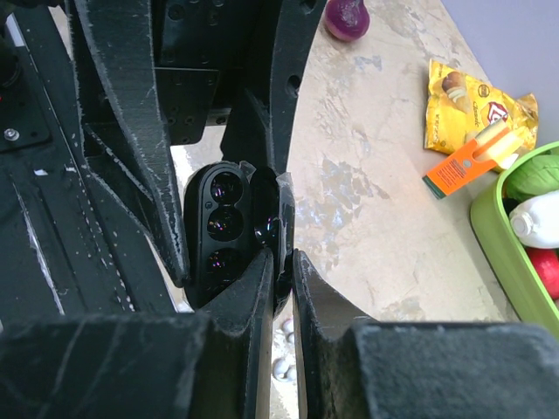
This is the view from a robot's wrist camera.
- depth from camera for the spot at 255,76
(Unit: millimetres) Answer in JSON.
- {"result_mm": 150}
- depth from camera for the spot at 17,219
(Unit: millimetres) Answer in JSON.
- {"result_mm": 356}
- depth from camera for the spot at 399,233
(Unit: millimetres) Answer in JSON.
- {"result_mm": 508}
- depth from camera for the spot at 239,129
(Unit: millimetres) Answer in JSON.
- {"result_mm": 166}
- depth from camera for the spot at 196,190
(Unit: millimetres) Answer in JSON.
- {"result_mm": 137}
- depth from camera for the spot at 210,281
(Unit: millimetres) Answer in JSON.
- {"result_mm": 140}
